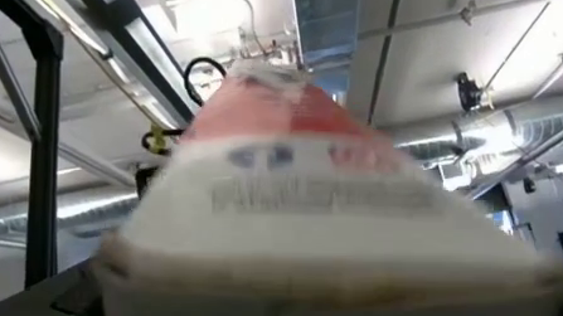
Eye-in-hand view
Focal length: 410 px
How much farther from the camera is the surface at (x=544, y=217) than the surface at (x=28, y=71)?
=> approx. 203 centimetres
How much farther from the camera is the surface at (x=331, y=61) than the surface at (x=134, y=69)?
=> approx. 80 centimetres
How much farther from the camera is the surface at (x=552, y=203) than the surface at (x=441, y=74)?
=> approx. 144 centimetres
Give me the range from the camera to the surface at (x=270, y=0).
=> approx. 236 centimetres
Between the surface at (x=552, y=203) and the surface at (x=331, y=61), how far is it?
=> approx. 361 centimetres
